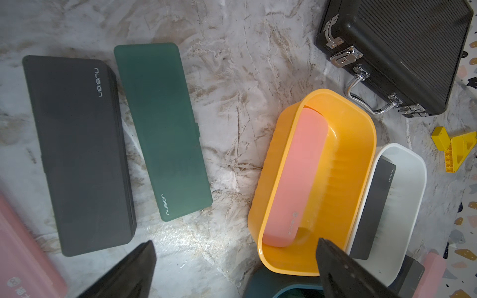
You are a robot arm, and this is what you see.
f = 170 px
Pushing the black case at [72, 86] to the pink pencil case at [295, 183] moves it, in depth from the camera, farther
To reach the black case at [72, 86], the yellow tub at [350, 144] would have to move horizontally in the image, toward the left.
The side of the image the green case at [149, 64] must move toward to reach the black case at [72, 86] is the left.
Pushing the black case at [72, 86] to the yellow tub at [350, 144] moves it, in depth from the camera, farther
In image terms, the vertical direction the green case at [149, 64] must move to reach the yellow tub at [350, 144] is down.
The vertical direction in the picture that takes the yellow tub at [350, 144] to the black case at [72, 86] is up.
